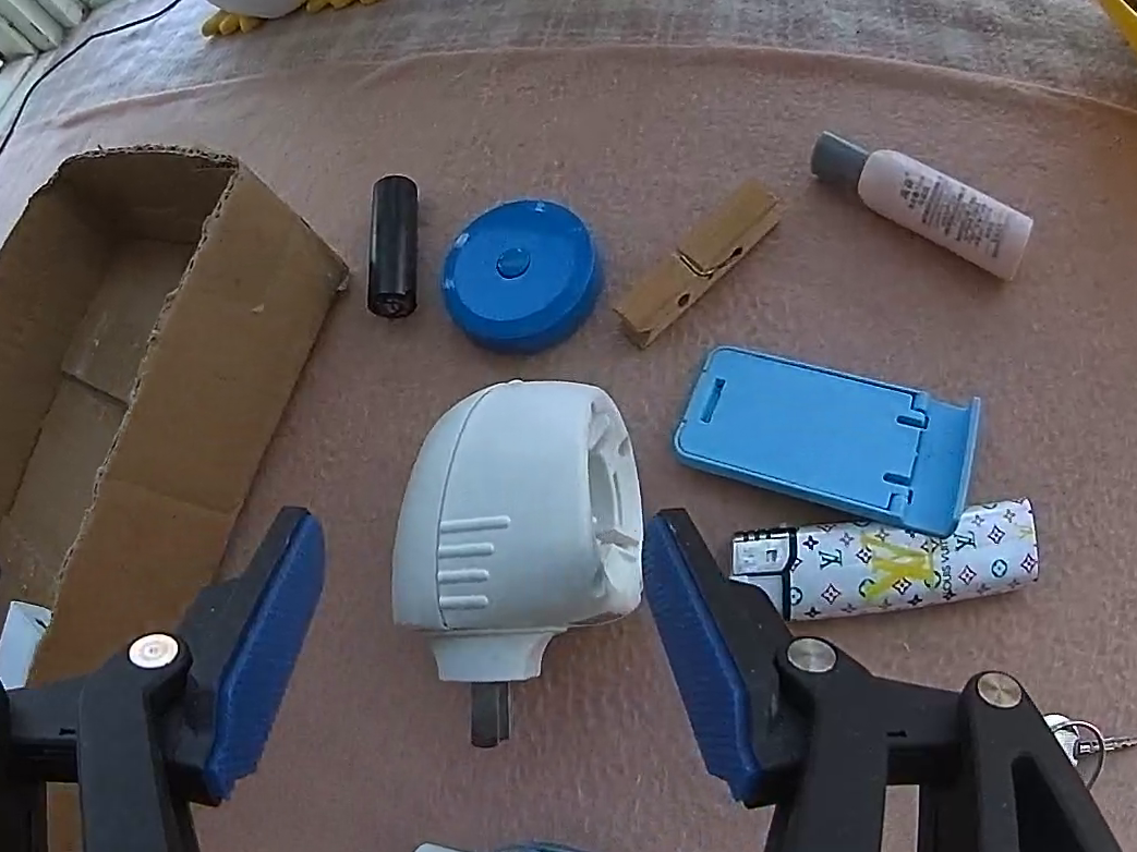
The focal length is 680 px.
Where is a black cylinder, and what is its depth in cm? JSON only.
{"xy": [396, 192], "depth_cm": 23.8}
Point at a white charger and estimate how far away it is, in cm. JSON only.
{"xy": [517, 546], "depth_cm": 12.7}
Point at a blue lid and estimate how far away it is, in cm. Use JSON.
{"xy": [522, 276], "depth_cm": 20.1}
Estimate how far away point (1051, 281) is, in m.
0.15
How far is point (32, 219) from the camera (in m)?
0.27
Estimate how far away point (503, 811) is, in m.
0.15
